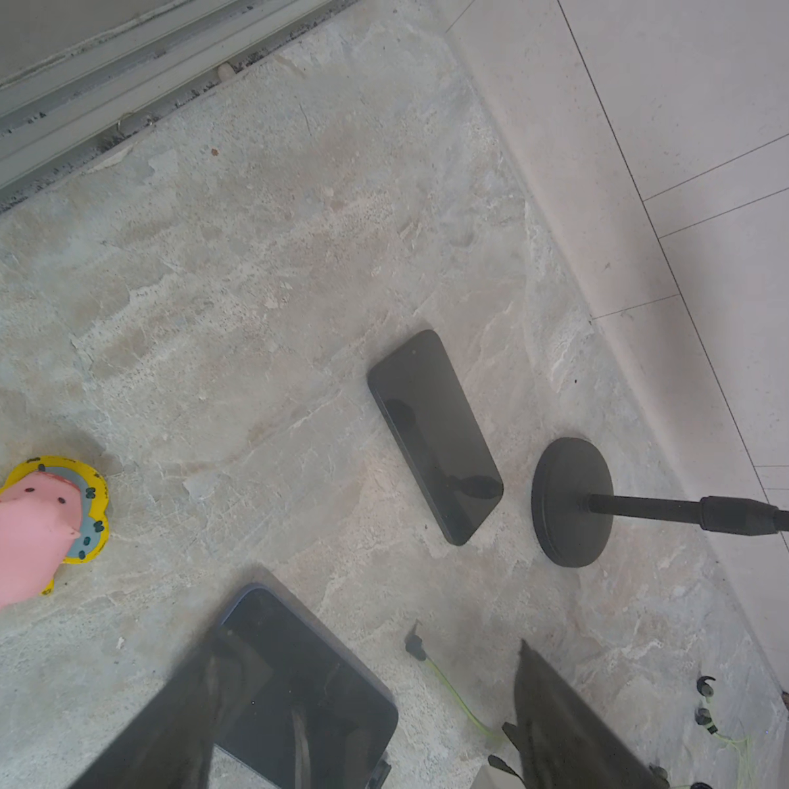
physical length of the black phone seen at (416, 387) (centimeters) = 14.1
